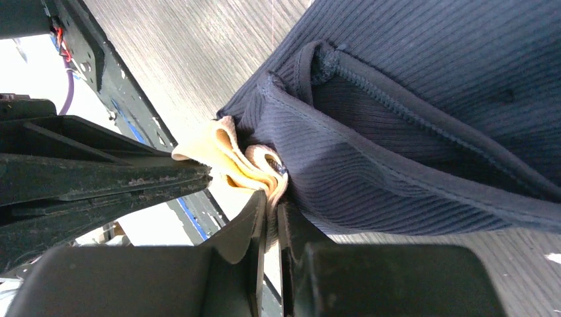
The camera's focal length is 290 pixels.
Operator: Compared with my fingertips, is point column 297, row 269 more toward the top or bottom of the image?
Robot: Bottom
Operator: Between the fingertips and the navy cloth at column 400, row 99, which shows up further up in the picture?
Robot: The navy cloth at column 400, row 99
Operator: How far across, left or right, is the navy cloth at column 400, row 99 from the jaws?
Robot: Right by 0.040 m
